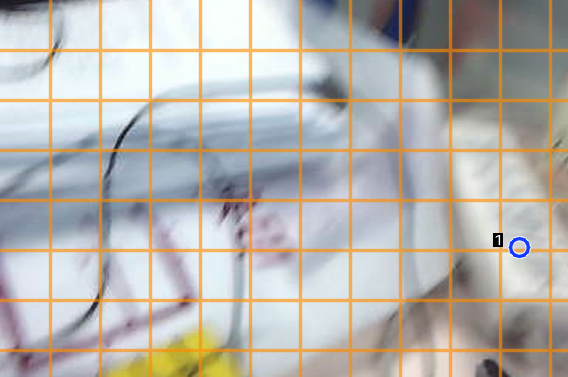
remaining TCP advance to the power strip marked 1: 10.0 in
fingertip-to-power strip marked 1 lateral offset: right 6.1 in
